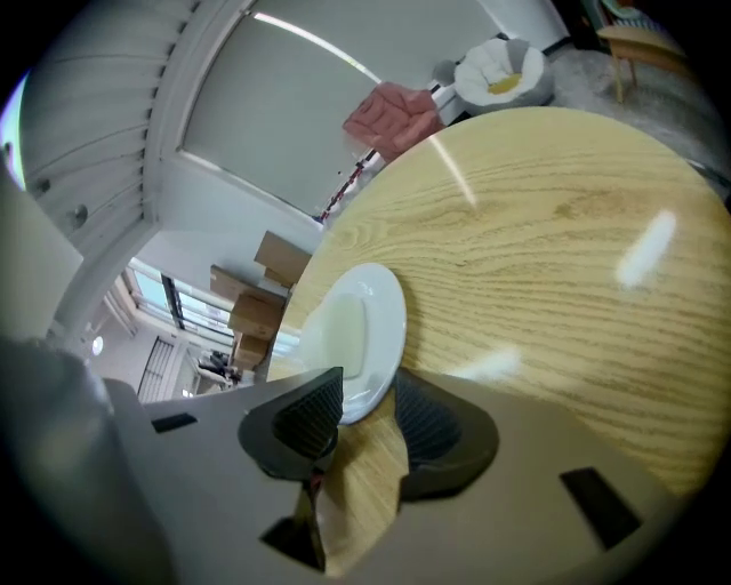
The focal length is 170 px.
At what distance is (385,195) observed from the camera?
0.235 m

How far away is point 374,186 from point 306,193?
75.63 inches

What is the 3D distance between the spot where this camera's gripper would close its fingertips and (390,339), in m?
0.031

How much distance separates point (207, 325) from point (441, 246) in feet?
20.213

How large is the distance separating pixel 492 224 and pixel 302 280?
14.92 inches

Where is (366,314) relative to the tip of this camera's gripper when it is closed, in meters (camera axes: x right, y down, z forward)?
(0.007, -0.030, 0.031)

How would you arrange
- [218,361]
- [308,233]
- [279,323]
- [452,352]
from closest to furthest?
1. [452,352]
2. [308,233]
3. [279,323]
4. [218,361]

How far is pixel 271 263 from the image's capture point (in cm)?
227.9

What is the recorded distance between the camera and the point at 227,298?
2375 mm

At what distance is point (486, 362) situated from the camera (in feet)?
0.220

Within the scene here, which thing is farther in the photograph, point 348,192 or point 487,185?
point 348,192

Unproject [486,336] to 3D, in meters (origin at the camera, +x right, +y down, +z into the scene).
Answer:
(0.058, 0.024, 0.072)

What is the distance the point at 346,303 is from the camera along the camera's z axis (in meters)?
0.157

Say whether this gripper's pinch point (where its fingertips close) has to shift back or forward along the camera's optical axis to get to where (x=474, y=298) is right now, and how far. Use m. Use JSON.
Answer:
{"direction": "back", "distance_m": 0.021}

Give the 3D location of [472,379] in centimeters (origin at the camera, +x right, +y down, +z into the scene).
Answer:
(5.1, 4.5, 7.0)

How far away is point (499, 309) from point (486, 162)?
12.7 cm

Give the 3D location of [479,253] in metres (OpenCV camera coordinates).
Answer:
(0.068, -0.020, 0.093)

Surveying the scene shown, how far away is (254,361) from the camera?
8.166ft

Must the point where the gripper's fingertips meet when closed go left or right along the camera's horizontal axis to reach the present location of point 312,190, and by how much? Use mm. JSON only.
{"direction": "left", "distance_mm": 614}

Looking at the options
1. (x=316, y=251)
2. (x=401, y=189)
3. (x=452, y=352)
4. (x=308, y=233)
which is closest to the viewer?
(x=452, y=352)

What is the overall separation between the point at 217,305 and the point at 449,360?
488.7 centimetres

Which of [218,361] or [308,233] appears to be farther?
[218,361]

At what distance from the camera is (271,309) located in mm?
2450

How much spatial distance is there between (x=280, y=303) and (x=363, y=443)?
278.9 centimetres

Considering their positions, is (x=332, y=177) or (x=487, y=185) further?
(x=332, y=177)

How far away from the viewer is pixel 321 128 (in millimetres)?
1328

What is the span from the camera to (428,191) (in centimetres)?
15.8
